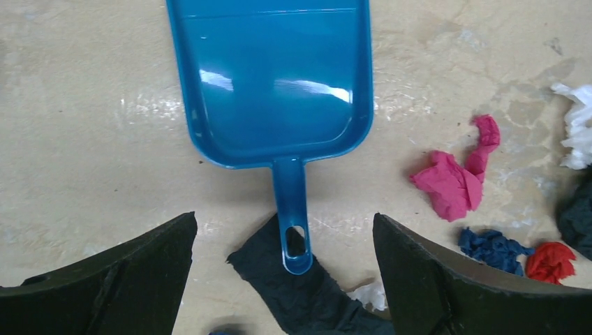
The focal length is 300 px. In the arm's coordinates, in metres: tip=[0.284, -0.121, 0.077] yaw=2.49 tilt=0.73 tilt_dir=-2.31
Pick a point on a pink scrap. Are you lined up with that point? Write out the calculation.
Pink scrap: at (451, 181)
Spot straight below the gripper: (281, 199)
Error right in the picture ≈ 0.117 m
Error up in the picture ≈ 0.011 m
Picture right, in the arm's axes = (cos(yaw), sin(yaw)) = (cos(2.49), sin(2.49)) = (-0.795, 0.606)
Picture up, in the arm's axes = (-sin(yaw), cos(yaw)) = (-0.606, -0.795)
Move = error right × picture right + error up × picture up = 0.117 × (-0.795, 0.606) + 0.011 × (-0.606, -0.795) = (-0.100, 0.062) m
Goal = tip + move = (0.284, -0.121) + (-0.100, 0.062) = (0.184, -0.059) m
Distance to move = √((-0.100)² + 0.062²) = 0.118 m
Lined up (within 0.02 m)? 0.118 ≥ 0.02, so no
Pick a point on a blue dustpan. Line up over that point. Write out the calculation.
Blue dustpan: at (274, 56)
Spot straight below the gripper: (281, 199)
Error right in the picture ≈ -0.004 m
Error up in the picture ≈ 0.093 m
Picture right, in the arm's axes = (cos(yaw), sin(yaw)) = (cos(2.49), sin(2.49)) = (-0.795, 0.606)
Picture up, in the arm's axes = (-sin(yaw), cos(yaw)) = (-0.606, -0.795)
Move = error right × picture right + error up × picture up = -0.004 × (-0.795, 0.606) + 0.093 × (-0.606, -0.795) = (-0.053, -0.076) m
Goal = tip + move = (0.284, -0.121) + (-0.053, -0.076) = (0.231, -0.197) m
Distance to move = √((-0.053)² + (-0.076)²) = 0.093 m
Lined up already (within 0.02 m)? 0.093 ≥ 0.02, so no
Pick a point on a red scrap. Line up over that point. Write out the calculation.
Red scrap: at (549, 266)
Spot straight below the gripper: (281, 199)
Error right in the picture ≈ 0.212 m
Error up in the picture ≈ -0.059 m
Picture right, in the arm's axes = (cos(yaw), sin(yaw)) = (cos(2.49), sin(2.49)) = (-0.795, 0.606)
Picture up, in the arm's axes = (-sin(yaw), cos(yaw)) = (-0.606, -0.795)
Move = error right × picture right + error up × picture up = 0.212 × (-0.795, 0.606) + (-0.059) × (-0.606, -0.795) = (-0.133, 0.175) m
Goal = tip + move = (0.284, -0.121) + (-0.133, 0.175) = (0.151, 0.054) m
Distance to move = √((-0.133)² + 0.175²) = 0.220 m
Lined up already (within 0.02 m)? 0.220 ≥ 0.02, so no
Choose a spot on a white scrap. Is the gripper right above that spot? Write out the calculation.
White scrap: at (576, 160)
Spot straight below the gripper: (281, 199)
Error right in the picture ≈ 0.220 m
Error up in the picture ≈ 0.025 m
Picture right, in the arm's axes = (cos(yaw), sin(yaw)) = (cos(2.49), sin(2.49)) = (-0.795, 0.606)
Picture up, in the arm's axes = (-sin(yaw), cos(yaw)) = (-0.606, -0.795)
Move = error right × picture right + error up × picture up = 0.220 × (-0.795, 0.606) + 0.025 × (-0.606, -0.795) = (-0.190, 0.113) m
Goal = tip + move = (0.284, -0.121) + (-0.190, 0.113) = (0.094, -0.008) m
Distance to move = √((-0.190)² + 0.113²) = 0.221 m
Lined up (within 0.02 m)? 0.221 ≥ 0.02, so no
